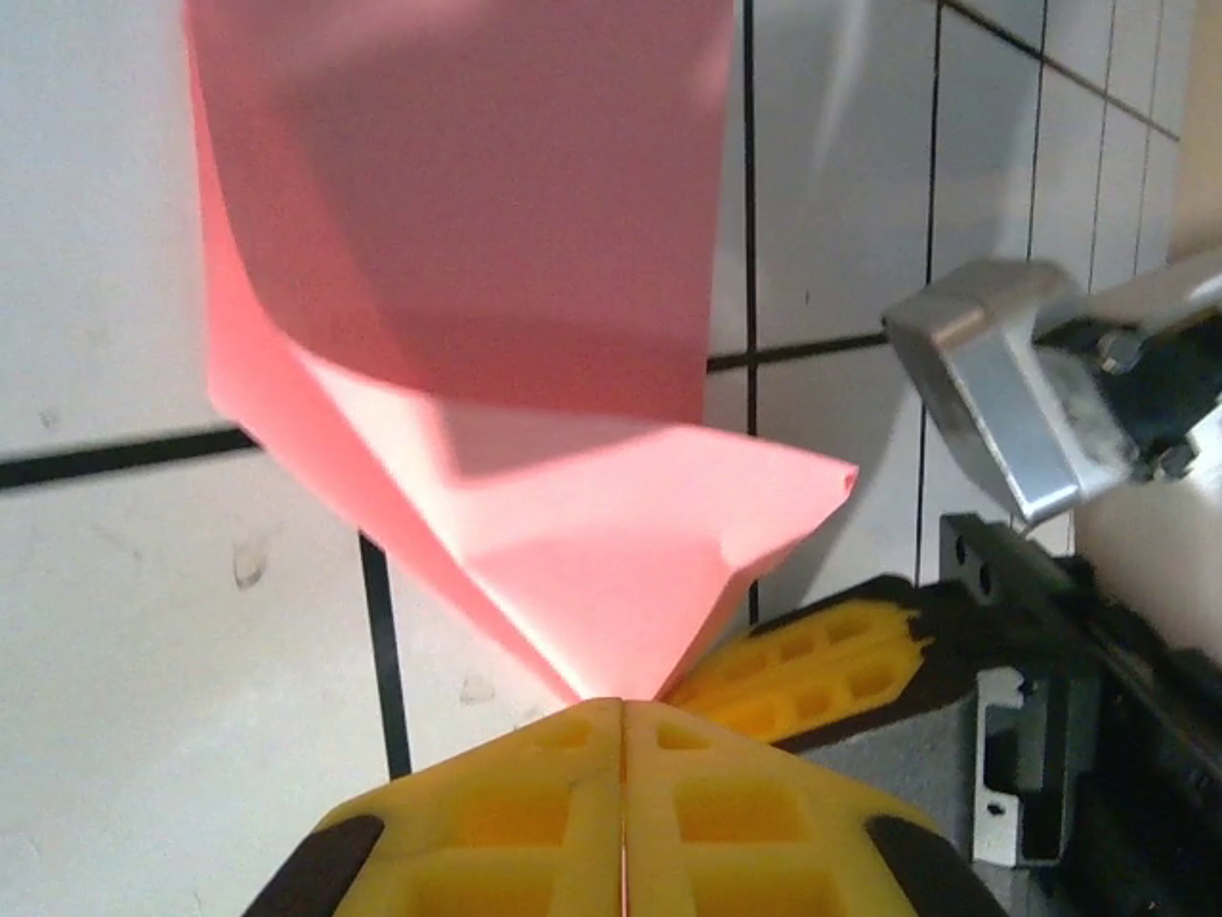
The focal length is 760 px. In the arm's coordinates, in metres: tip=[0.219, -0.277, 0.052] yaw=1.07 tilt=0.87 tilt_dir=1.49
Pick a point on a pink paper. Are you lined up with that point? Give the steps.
Pink paper: pixel (461, 191)
Where the gripper would land, going straight down: (423, 647)
Gap right in the image ≈ 0.009 m
Gap up in the image ≈ 0.072 m
Image right, in the arm's axes = (cos(yaw), sin(yaw)) = (cos(1.07), sin(1.07)) = (0.480, 0.877)
Image up, in the arm's axes = (-sin(yaw), cos(yaw)) = (-0.877, 0.480)
Move = gap right × image right + gap up × image up = 0.009 × (0.480, 0.877) + 0.072 × (-0.877, 0.480) = (-0.059, 0.042) m
New position = tip + move = (0.219, -0.277) + (-0.059, 0.042) = (0.160, -0.235) m
Distance to move = √((-0.059)² + 0.042²) = 0.072 m
Lined up (within 0.02 m)? 0.072 ≥ 0.02, so no
